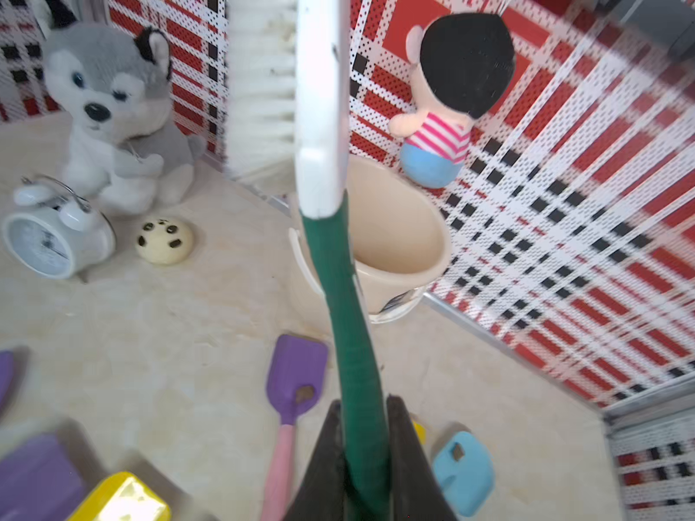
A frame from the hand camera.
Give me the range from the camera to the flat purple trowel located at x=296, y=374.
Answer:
38.6 cm
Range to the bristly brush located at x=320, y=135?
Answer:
6.4 cm
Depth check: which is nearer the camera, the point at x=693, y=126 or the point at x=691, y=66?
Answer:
The point at x=691, y=66
